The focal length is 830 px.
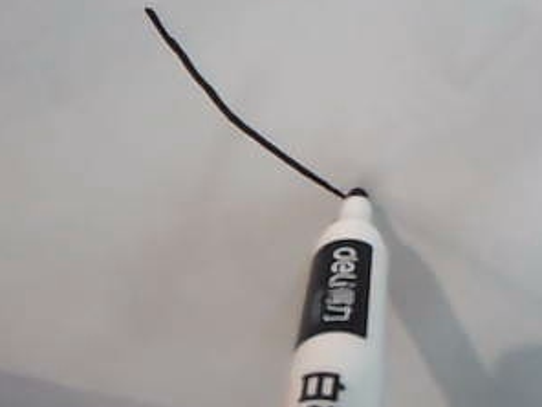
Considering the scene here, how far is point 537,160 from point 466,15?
3.2 centimetres

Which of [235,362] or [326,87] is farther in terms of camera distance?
[235,362]

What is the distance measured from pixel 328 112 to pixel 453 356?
7.4cm

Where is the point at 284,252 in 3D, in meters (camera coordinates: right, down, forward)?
(0.004, 0.012, 0.214)

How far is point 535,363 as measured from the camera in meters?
0.191

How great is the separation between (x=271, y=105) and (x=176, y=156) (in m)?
0.039

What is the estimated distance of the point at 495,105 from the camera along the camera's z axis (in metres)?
0.149

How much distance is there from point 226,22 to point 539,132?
2.65 inches

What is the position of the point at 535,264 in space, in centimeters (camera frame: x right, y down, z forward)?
(5.5, 1.3, 17.0)

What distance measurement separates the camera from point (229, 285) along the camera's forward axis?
23.7 centimetres

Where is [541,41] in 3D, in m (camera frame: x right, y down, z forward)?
(0.046, -0.027, 0.136)

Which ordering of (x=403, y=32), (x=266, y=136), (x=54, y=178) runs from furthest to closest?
(x=54, y=178) → (x=266, y=136) → (x=403, y=32)

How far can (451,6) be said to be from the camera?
0.140m

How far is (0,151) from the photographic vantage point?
0.252 metres

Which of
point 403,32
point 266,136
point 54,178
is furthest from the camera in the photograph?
point 54,178

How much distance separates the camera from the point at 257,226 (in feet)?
0.697

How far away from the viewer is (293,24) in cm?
16.2

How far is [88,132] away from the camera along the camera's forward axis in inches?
8.78

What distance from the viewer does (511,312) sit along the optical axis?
0.184 metres

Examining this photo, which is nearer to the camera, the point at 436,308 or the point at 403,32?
the point at 403,32

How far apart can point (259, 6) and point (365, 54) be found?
0.023 metres

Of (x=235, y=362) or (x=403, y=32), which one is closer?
(x=403, y=32)
